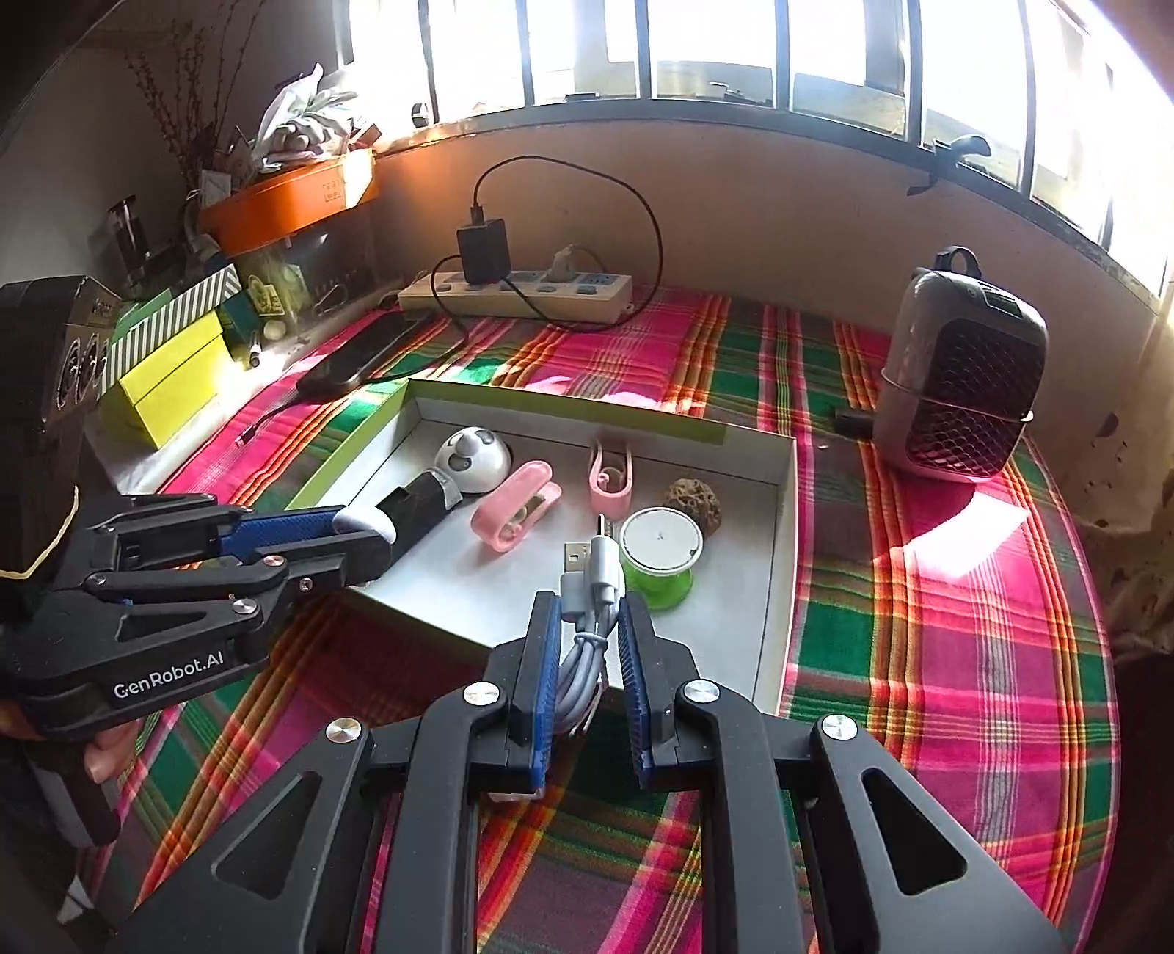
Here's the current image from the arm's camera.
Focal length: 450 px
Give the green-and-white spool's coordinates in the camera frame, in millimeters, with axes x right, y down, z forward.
[31, 20, 179]
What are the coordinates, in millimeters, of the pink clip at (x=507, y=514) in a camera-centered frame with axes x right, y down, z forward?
[-36, 10, 209]
